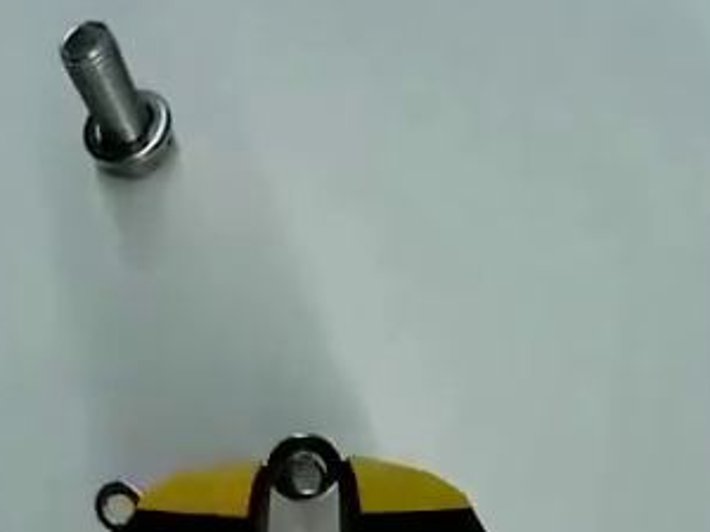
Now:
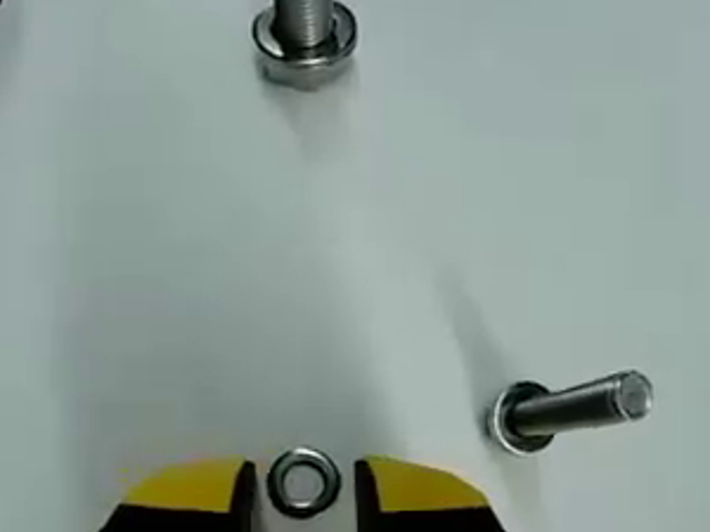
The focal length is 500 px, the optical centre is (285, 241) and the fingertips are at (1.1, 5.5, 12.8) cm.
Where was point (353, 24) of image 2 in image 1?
[167, 117]
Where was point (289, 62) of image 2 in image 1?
[113, 159]
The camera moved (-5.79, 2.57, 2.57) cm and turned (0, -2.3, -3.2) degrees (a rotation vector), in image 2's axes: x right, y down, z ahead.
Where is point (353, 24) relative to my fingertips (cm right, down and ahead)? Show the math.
In image 1: (167, 117)
Lens distortion: large, but it has little effect on this depth
Without the rotation = (167, 117) rotated by (0, 2.3, 3.2) degrees = (195, 112)
Shift in x = 195 - 353 = -158 px
Pixels from centre = 195 - 285 = -90 px
Depth = (focal length * move right - pixels from centre * move ahead) / shift = (500 * (-5.79) - (-90) * 2.57) / (-158) = (-2895 - (-231.3)) / (-158) = -2663.7 / (-158) = 16.9 cm
Right of the camera ~ 2.5 cm
Down from the camera ~ -7.9 cm
From the fingertips = (right, down, depth) - fingertips = (2.5, -7.9, 16.9) - (1.1, 5.5, 12.8) = (1.4, -13.4, 4.1) cm
Would the fingertips close on that exact spot? no
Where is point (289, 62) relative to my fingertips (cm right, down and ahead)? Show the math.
In image 1: (113, 159)
Lens distortion: small
Without the rotation = (113, 159) rotated by (0, 2.3, 3.2) degrees = (140, 151)
Shift in x = 140 - 289 = -149 px
Pixels from centre = 140 - 285 = -145 px
Depth = (focal length * move right - pixels from centre * move ahead) / shift = (500 * (-5.79) - (-145) * 2.57) / (-149) = (-2895 - (-372.65)) / (-149) = -2522.35 / (-149) = 16.9 cm
Right of the camera ~ 0.2 cm
Down from the camera ~ -6.4 cm
From the fingertips = (right, down, depth) - fingertips = (0.2, -6.4, 16.9) - (1.1, 5.5, 12.8) = (-0.9, -11.9, 4.1) cm
Would the fingertips close on that exact spot? no
